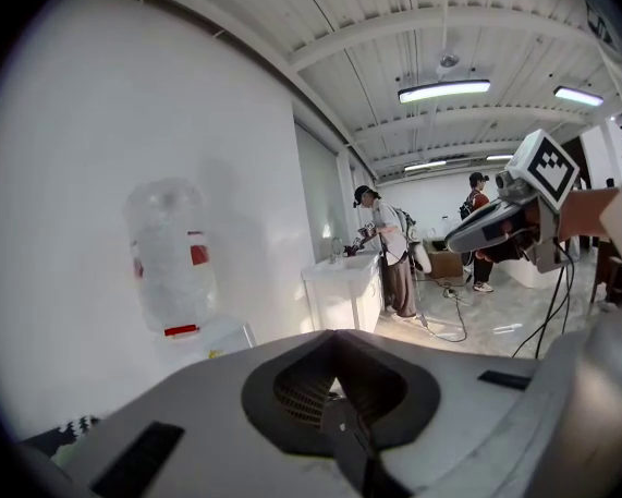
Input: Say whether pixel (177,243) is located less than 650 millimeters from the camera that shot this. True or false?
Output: true
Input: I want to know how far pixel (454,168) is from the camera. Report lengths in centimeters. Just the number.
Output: 337.7
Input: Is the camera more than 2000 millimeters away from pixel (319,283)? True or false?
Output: false
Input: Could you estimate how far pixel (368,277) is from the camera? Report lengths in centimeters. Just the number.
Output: 129.4
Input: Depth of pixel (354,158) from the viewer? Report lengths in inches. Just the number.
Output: 129.2
